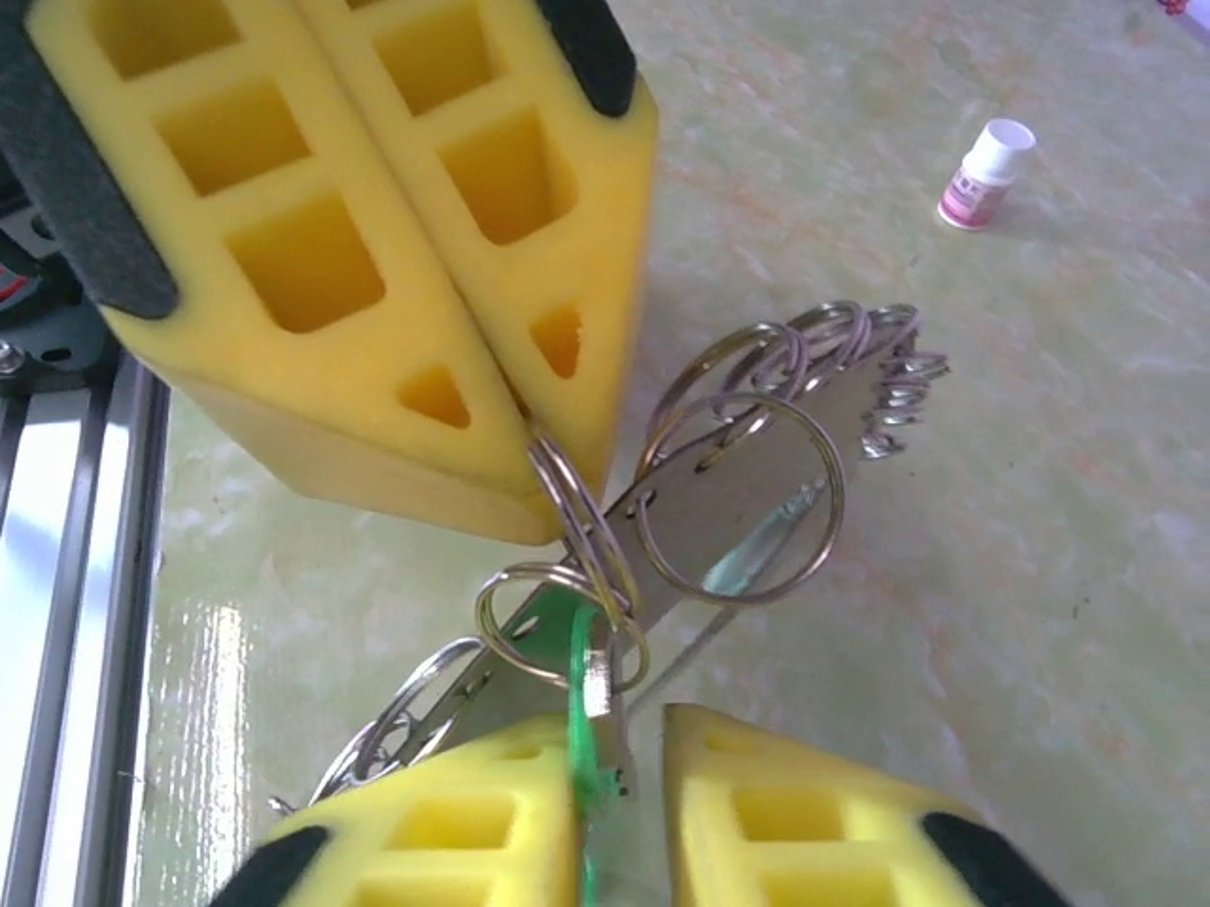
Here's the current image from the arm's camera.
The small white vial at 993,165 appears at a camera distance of 37 cm.
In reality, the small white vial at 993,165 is 3 cm wide.
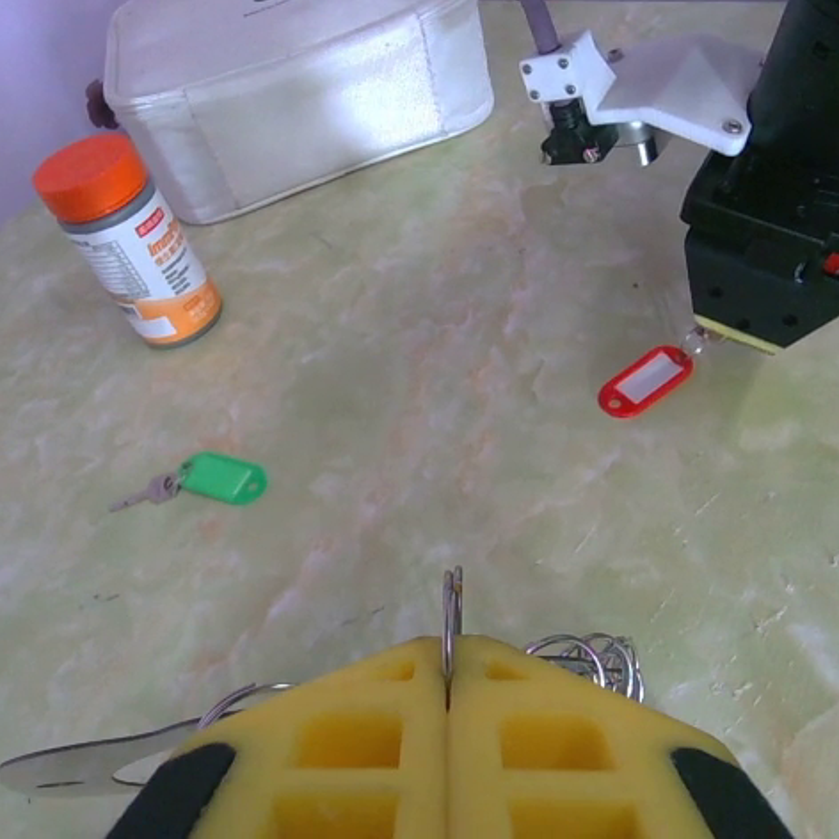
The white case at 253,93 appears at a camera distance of 44 cm.
